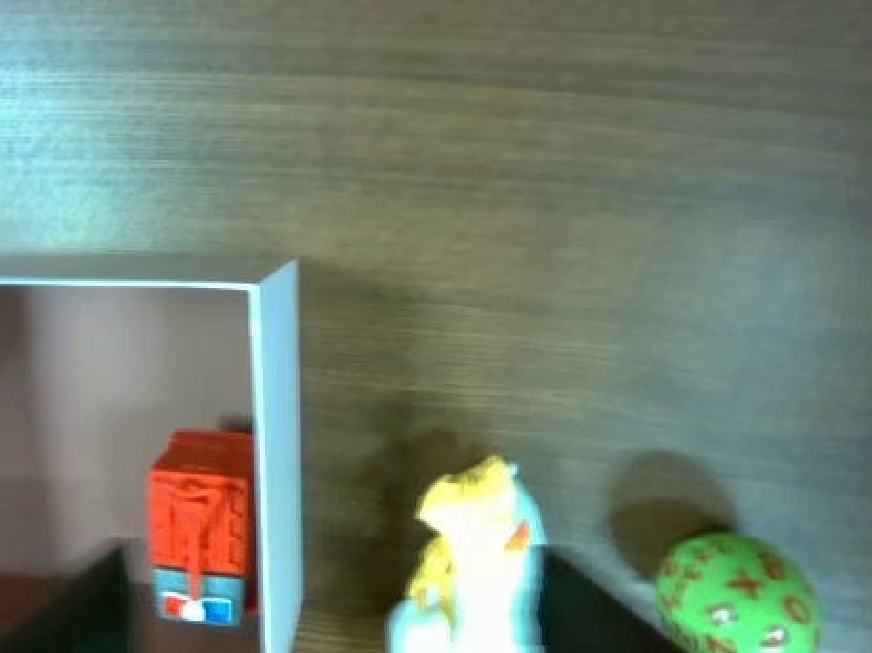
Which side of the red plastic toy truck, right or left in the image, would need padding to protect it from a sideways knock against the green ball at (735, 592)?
Right
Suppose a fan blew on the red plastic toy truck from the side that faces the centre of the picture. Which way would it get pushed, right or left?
Left
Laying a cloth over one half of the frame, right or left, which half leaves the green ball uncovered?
Left
